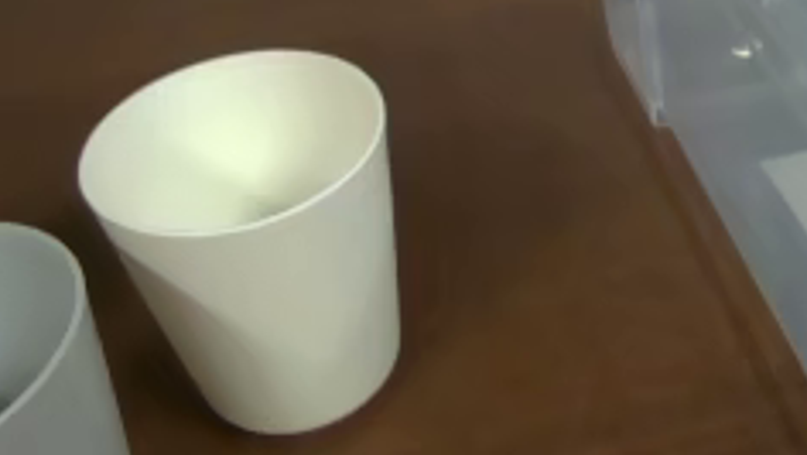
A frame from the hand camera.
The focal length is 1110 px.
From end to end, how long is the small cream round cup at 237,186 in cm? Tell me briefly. About 9.9 cm.
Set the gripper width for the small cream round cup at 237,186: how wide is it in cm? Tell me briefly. roughly 6.5 cm
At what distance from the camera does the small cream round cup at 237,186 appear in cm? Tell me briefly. About 32.1 cm from the camera.
